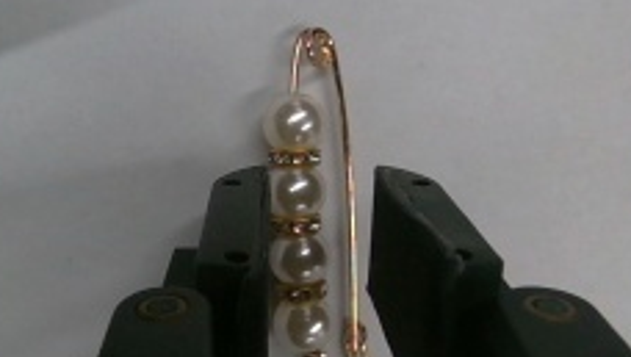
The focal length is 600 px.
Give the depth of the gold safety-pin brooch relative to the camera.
11.8 centimeters

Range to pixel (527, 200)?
13.7 centimeters

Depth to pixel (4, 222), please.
9.7 centimeters

